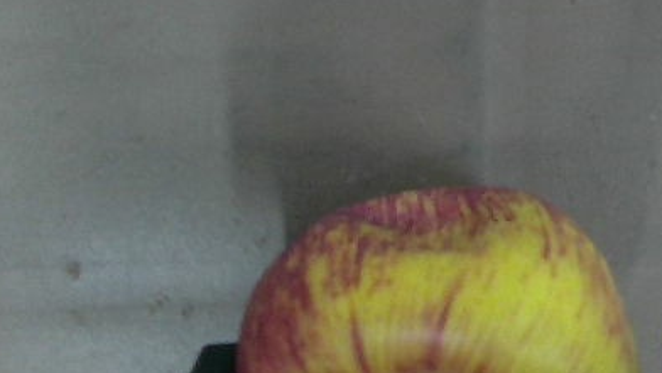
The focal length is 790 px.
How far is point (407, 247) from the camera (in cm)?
12.0
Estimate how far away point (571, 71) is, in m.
0.165
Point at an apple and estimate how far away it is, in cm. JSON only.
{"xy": [436, 343], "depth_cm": 10.6}
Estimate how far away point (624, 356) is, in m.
0.114
